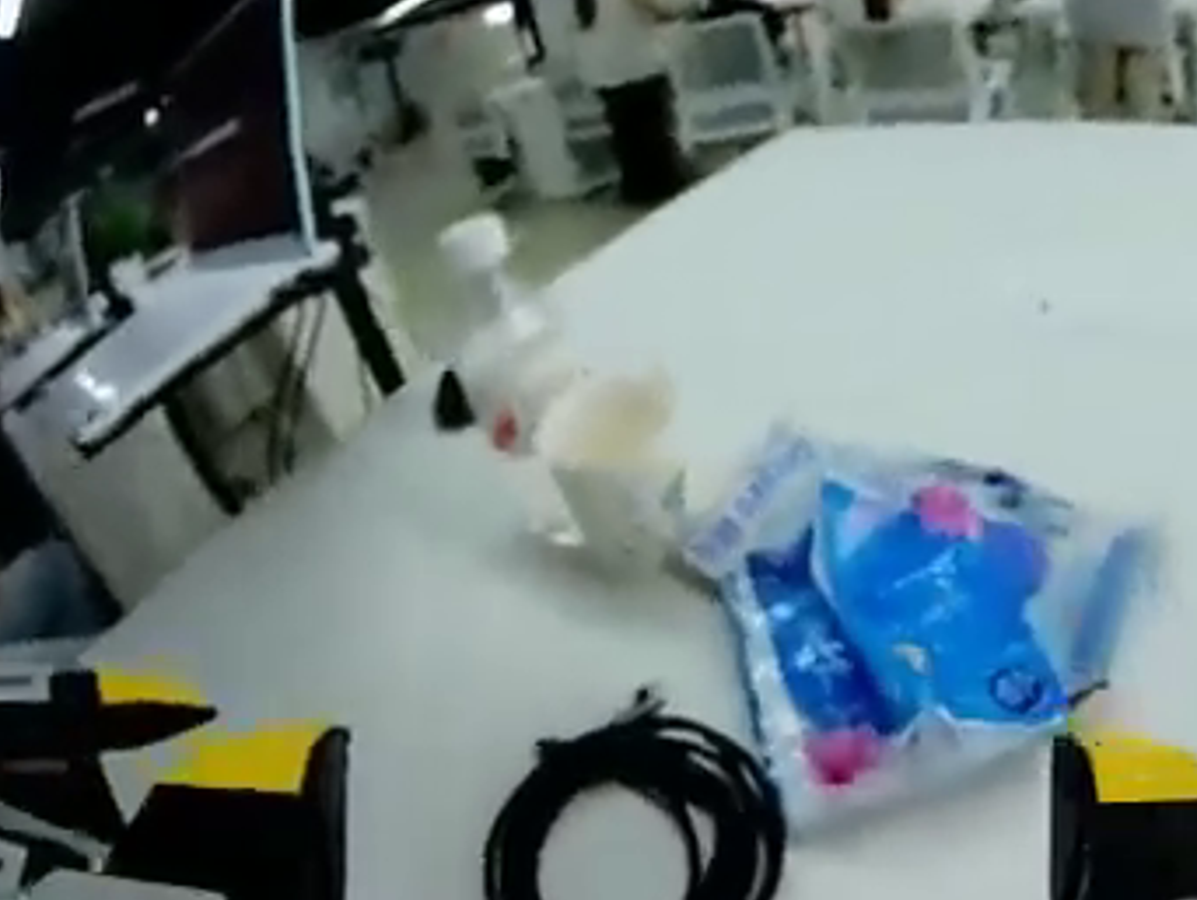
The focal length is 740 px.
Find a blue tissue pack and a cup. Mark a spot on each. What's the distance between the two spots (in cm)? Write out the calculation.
Blue tissue pack: at (922, 607), depth ≈ 26.2 cm
Cup: at (614, 467), depth ≈ 32.3 cm
Gap in the image plane ≈ 13.0 cm
Depth gap = 32.3 - 26.2 = 6.1 cm
Distance = √(gap in the image plane² + depth gap²) = √(13.0² + 6.1²) = 14.4 cm
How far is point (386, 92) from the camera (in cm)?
459.4
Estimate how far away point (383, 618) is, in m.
0.379
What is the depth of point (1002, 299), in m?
0.515
